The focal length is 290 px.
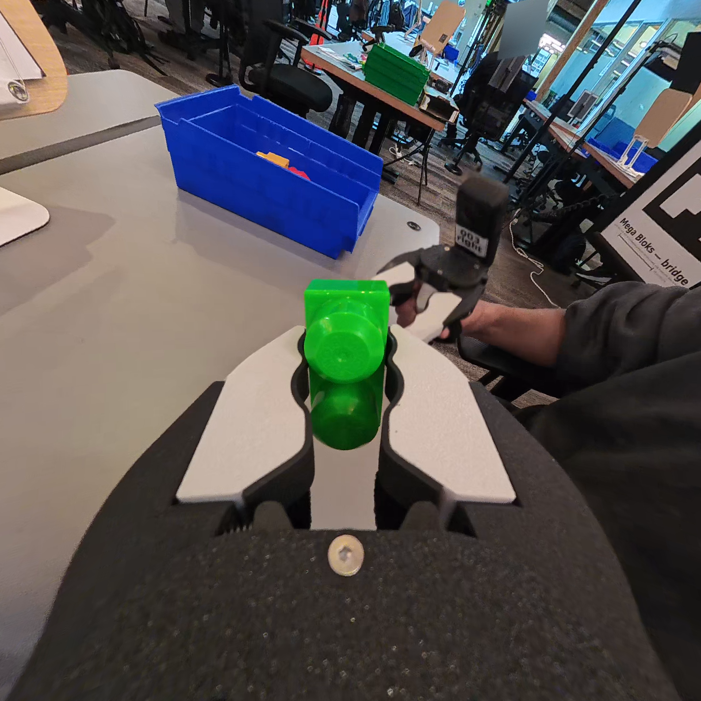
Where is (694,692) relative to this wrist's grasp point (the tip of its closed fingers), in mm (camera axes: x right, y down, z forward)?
(262, 269, 80)

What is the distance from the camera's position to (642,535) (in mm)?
280

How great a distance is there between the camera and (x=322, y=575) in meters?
0.05

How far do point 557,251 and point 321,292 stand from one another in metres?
3.33

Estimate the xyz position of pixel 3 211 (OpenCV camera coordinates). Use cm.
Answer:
(-37.2, -14.9, 31.5)

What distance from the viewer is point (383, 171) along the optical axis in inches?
107.08

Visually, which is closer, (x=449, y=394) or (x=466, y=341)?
(x=449, y=394)

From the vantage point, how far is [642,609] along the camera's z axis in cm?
26.4

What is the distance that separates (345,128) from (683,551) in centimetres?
292.1

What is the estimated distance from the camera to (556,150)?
2.84 metres

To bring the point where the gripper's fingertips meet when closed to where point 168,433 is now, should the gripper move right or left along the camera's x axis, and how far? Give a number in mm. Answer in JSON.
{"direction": "left", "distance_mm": 46}

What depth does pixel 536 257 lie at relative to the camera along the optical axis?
2833 millimetres

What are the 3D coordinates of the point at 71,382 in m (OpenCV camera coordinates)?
(-0.234, 0.027, 0.247)

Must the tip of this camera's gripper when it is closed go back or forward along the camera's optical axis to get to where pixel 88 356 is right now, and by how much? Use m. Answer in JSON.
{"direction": "forward", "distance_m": 0.120}

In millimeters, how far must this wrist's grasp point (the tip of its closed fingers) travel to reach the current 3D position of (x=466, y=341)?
427

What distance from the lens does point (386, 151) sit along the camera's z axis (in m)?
3.13

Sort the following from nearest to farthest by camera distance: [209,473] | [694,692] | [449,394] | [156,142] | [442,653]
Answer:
[442,653] < [209,473] < [449,394] < [694,692] < [156,142]

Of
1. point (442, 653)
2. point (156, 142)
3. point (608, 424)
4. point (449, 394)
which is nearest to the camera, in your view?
point (442, 653)

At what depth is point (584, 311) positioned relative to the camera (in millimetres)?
425

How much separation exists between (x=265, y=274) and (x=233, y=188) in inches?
5.45

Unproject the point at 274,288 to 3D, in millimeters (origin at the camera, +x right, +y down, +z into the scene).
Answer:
(-102, -83, 393)

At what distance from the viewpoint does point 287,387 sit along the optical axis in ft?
0.30

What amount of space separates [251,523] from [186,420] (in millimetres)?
33

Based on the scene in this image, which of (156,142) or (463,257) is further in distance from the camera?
(156,142)

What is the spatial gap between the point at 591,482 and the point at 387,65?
69.14 inches

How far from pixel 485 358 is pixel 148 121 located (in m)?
0.74
